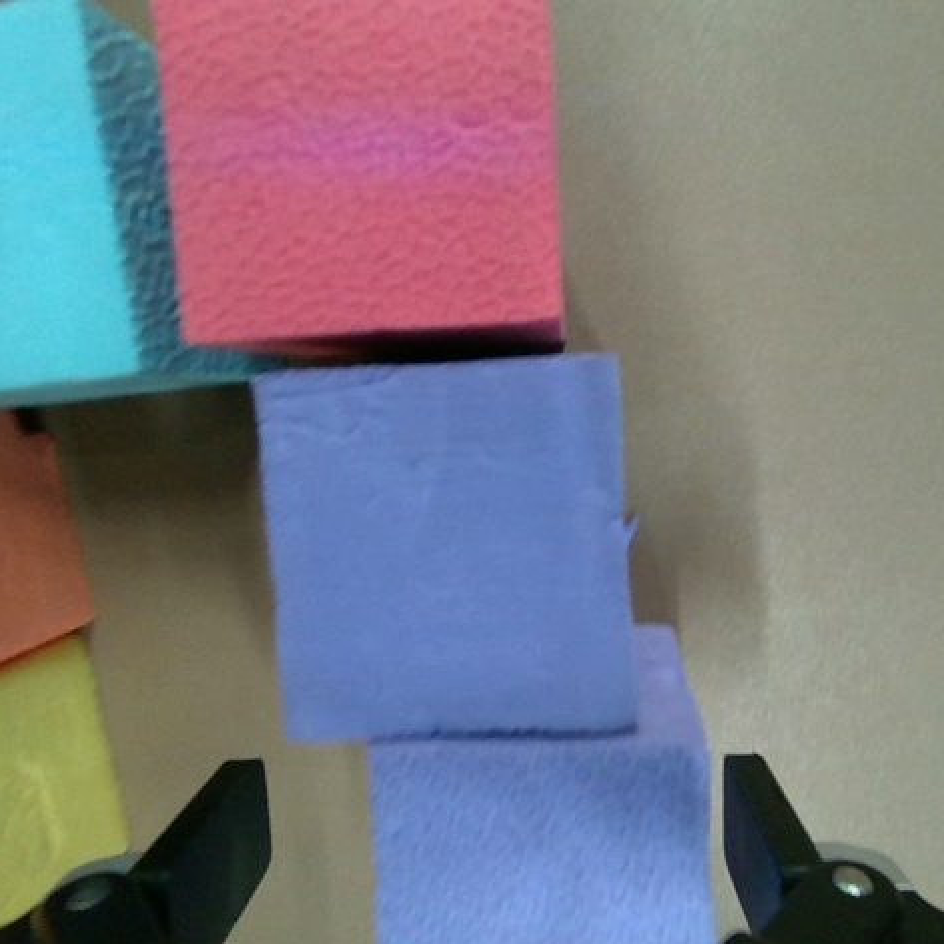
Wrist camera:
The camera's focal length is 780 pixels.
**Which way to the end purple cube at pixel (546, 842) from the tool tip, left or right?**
I'm going with right.

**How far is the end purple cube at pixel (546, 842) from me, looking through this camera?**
Close to 12.4 cm.

